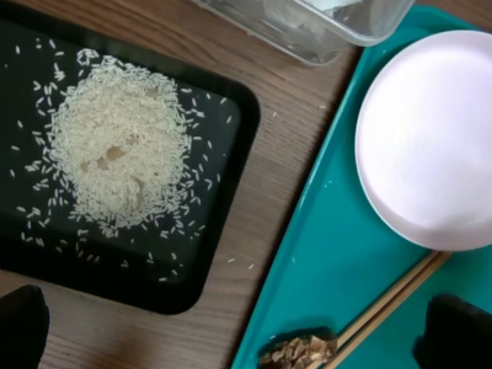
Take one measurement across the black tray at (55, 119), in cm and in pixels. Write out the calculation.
True size ~ 20.1 cm
Endpoints: (11, 270), (82, 28)
Size in pixels = sqrt((82 - 11)**2 + (270 - 28)**2) = 252 px
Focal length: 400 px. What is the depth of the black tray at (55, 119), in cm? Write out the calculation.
Distance from the camera = focal length * true size / size in pixels = 400 * 20.1 / 252 = 31.9 cm
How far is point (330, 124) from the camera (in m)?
0.347
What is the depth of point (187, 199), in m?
0.336
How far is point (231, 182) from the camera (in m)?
0.336
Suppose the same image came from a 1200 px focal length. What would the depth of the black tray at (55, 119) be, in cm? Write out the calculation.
Distance from the camera = focal length * true size / size in pixels = 1200 * 20.1 / 252 = 95.7 cm
